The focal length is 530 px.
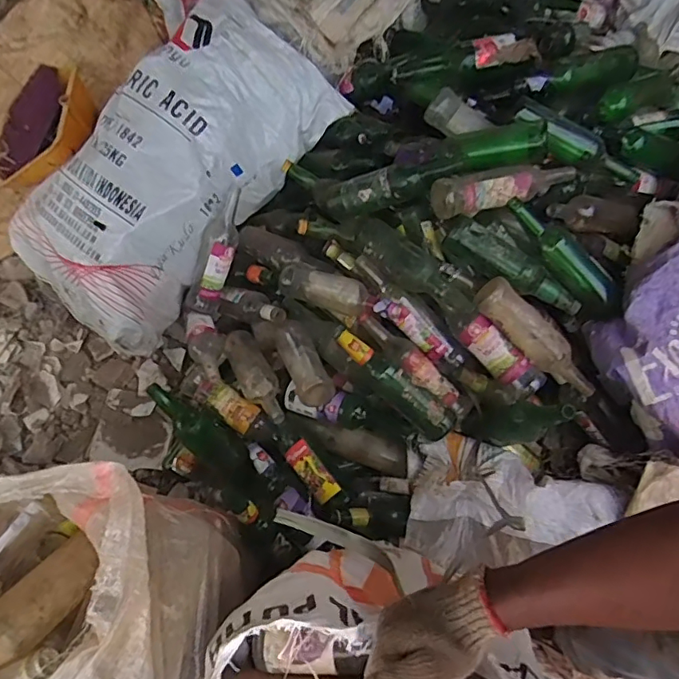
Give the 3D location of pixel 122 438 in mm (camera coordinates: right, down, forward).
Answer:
(-472, 217, 1156)

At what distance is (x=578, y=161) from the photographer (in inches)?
40.11

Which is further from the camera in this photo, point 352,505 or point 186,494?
point 186,494

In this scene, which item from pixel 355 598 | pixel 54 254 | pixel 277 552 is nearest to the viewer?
pixel 355 598

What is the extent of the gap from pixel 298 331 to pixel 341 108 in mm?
492

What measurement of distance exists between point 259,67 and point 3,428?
94.4 centimetres

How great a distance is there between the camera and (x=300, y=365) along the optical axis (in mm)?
1019

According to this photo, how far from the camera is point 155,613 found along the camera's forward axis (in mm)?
560

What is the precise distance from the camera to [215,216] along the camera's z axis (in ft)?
3.618

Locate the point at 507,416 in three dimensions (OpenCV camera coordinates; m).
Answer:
(0.320, 0.149, 1.006)

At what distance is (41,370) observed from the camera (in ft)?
3.964

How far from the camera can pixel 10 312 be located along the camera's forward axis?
49.68 inches

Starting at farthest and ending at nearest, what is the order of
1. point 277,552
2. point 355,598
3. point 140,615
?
point 277,552, point 355,598, point 140,615

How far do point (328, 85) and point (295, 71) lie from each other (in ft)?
0.238

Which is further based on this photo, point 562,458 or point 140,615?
point 562,458

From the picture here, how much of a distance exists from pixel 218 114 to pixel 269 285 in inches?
13.66

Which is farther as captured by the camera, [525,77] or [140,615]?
[525,77]

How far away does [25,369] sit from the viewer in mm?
1211

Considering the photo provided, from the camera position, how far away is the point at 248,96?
3.633ft

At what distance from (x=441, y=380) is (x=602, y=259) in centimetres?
44.1

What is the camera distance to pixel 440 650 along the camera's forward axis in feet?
1.396

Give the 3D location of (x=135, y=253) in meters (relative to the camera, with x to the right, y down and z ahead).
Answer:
(-0.393, -0.164, 1.039)

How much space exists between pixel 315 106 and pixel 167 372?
664 millimetres
